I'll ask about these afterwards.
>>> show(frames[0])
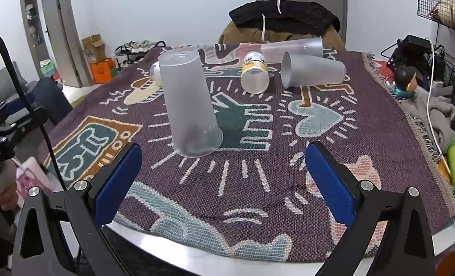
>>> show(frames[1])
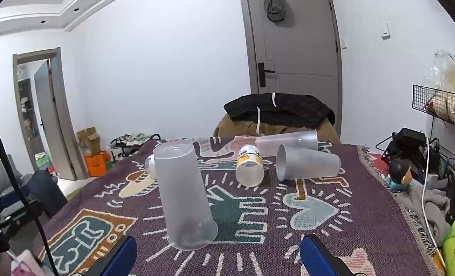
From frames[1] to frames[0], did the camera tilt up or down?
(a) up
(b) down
(b)
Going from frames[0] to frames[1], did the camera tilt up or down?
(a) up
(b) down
(a)
